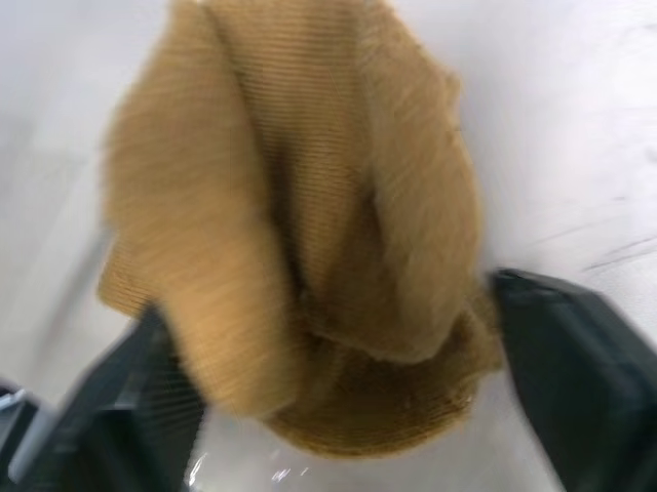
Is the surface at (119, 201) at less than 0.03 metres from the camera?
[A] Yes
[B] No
B
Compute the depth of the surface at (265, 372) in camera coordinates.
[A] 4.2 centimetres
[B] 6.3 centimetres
B
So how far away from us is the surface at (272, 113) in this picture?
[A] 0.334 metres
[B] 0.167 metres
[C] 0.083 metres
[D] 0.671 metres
C
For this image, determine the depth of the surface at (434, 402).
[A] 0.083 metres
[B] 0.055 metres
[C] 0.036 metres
A
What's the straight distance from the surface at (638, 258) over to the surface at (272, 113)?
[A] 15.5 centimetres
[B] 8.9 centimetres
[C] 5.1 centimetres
B
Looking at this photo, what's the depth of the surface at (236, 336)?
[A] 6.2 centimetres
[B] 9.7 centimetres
A
